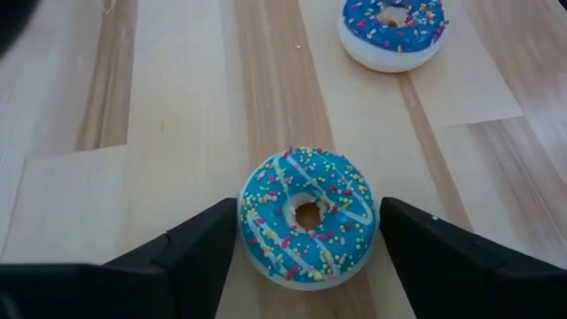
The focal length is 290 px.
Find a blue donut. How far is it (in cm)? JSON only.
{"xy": [410, 38], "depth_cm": 11.0}
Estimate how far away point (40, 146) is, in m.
0.11
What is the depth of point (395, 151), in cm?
10.5
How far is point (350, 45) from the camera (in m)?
0.12
